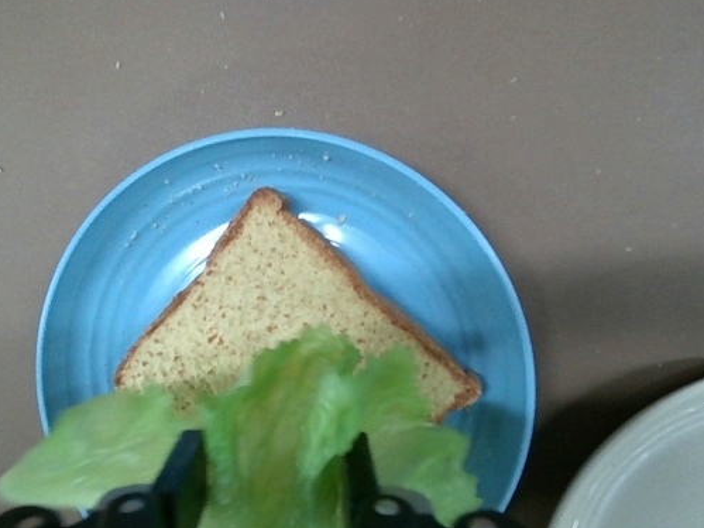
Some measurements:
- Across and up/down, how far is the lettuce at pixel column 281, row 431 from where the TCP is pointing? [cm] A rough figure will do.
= 0 right, then 2 up
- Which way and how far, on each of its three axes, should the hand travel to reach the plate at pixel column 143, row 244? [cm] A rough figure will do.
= 6 left, then 6 up, then 8 forward
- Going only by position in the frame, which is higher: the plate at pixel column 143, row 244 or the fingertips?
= the plate at pixel column 143, row 244
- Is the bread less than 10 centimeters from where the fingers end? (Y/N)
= Y
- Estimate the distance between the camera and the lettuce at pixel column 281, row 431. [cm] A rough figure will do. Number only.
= 14
